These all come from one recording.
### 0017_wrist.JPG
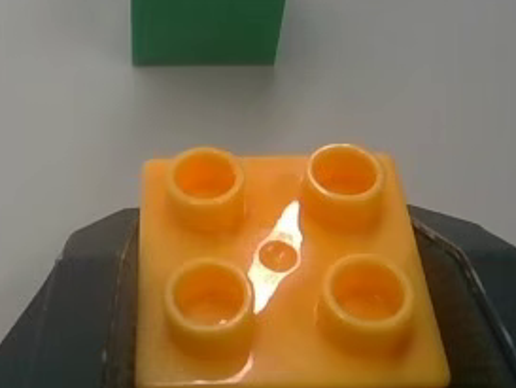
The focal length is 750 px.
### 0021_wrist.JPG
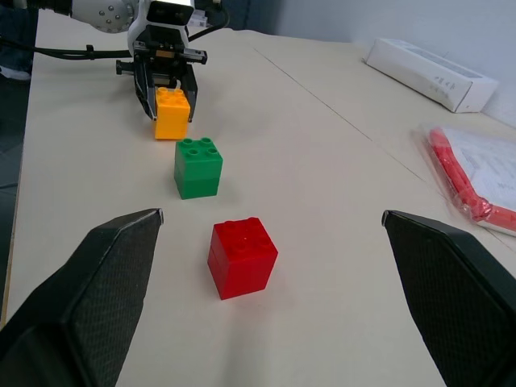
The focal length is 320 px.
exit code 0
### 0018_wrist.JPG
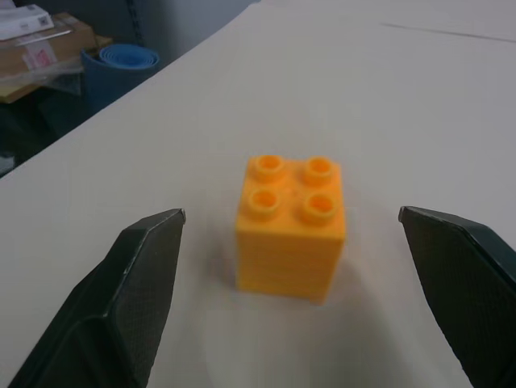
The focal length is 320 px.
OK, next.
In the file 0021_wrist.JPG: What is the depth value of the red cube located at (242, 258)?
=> 18.1 centimeters.
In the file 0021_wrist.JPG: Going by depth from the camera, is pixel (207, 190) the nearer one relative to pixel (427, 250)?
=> No.
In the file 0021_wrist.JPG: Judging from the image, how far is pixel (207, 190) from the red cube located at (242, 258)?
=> 10.1 centimeters.
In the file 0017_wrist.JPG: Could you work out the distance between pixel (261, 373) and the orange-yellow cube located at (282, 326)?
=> 0.6 centimeters.
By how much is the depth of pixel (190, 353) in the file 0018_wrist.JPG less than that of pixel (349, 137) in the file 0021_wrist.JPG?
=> 33.4 centimeters.
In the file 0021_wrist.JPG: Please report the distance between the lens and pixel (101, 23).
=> 35.1 centimeters.
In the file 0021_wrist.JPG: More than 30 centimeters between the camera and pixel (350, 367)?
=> No.
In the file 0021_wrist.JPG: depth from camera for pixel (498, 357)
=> 5.7 centimeters.
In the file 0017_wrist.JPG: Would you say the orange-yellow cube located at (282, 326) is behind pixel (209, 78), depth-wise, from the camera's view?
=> No.
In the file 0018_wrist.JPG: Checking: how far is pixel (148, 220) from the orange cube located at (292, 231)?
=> 3.8 centimeters.
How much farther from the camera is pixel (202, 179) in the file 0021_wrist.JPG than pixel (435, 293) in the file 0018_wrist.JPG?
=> 17.9 centimeters.
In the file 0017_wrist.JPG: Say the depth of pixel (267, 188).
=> 9.1 centimeters.
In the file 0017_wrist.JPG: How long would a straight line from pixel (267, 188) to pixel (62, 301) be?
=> 3.0 centimeters.
